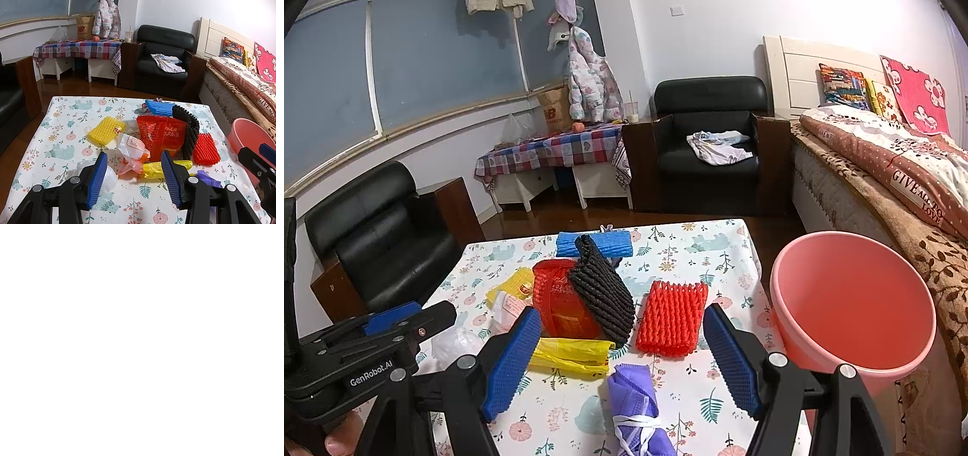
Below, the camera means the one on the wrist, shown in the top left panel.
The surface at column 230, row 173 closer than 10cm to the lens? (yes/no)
No.
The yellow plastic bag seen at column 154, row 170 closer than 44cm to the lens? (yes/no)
Yes.
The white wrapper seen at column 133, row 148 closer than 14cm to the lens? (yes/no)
No.
